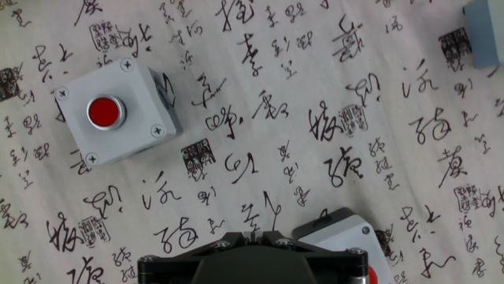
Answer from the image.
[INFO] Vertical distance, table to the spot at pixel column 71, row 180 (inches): 0.0
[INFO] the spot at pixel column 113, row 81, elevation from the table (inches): 3.2
